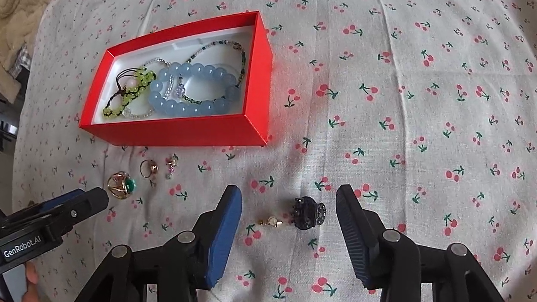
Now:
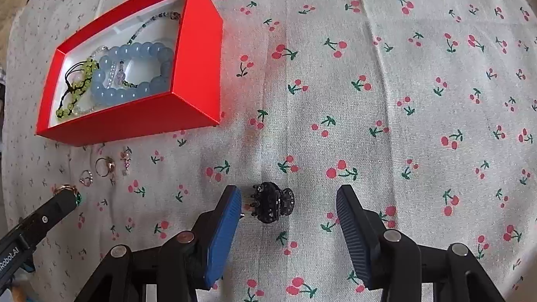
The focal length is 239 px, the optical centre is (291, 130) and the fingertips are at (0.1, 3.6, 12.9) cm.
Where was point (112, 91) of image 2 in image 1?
[173, 103]
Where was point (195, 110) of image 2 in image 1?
[255, 133]
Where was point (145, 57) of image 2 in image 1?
[206, 78]
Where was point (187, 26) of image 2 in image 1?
[254, 60]
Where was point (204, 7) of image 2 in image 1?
[264, 43]
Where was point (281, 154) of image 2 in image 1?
[318, 175]
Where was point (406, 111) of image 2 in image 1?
[420, 148]
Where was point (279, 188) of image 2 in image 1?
[316, 202]
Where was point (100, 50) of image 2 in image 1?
[155, 61]
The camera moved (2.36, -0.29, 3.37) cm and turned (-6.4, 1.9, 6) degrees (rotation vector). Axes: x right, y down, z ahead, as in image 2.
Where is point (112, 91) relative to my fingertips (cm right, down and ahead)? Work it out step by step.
Same point in image 1: (173, 103)
Lens distortion: too large to triangulate
Depth ≈ 13.0 cm
Right of the camera ≈ -12.4 cm
Down from the camera ≈ -2.7 cm
From the fingertips = (right, down, depth) - fingertips = (-12.4, -2.7, 13.0) - (0.1, 3.6, 12.9) = (-12.5, -6.3, 0.1) cm
Would closing now pinch that exact spot? no
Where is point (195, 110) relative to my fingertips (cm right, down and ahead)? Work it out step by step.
Same point in image 1: (255, 133)
Lens distortion: too large to triangulate
Depth ≈ 12.9 cm
Right of the camera ≈ -5.5 cm
Down from the camera ≈ -1.2 cm
From the fingertips = (right, down, depth) - fingertips = (-5.5, -1.2, 12.9) - (0.1, 3.6, 12.9) = (-5.6, -4.8, 0.0) cm
Would closing now pinch that exact spot? no
